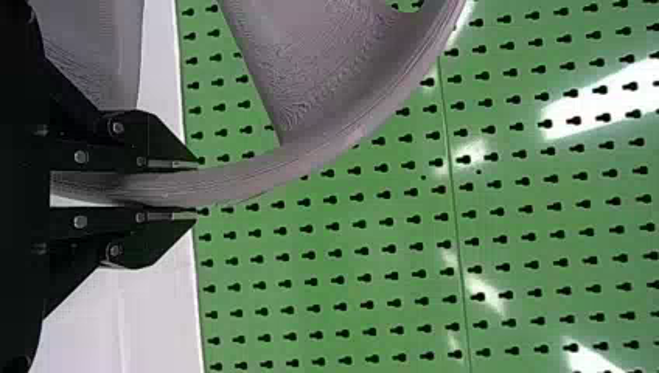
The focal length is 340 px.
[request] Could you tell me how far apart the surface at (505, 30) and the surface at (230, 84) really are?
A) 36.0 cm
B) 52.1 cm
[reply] B) 52.1 cm
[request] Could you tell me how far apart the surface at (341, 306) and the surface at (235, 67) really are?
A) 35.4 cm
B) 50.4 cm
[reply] B) 50.4 cm
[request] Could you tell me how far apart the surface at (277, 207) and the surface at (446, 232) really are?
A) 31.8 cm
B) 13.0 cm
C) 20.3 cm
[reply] A) 31.8 cm
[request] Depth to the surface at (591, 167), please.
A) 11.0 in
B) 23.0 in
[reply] B) 23.0 in
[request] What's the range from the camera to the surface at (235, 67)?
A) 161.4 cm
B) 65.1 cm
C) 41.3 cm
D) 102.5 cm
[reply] B) 65.1 cm
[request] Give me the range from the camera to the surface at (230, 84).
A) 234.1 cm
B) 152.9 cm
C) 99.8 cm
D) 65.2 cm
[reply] D) 65.2 cm
